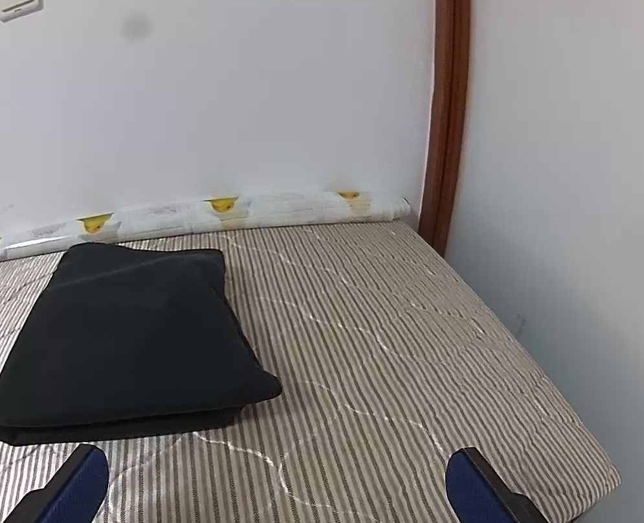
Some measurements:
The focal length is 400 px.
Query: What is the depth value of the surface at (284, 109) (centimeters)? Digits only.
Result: 74.7
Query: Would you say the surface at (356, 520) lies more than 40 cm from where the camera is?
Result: no
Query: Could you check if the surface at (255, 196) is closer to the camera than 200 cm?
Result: yes
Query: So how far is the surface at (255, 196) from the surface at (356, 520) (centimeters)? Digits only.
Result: 63.9
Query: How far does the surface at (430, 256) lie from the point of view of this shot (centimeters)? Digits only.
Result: 66.5
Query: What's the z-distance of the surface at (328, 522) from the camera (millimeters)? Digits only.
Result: 247
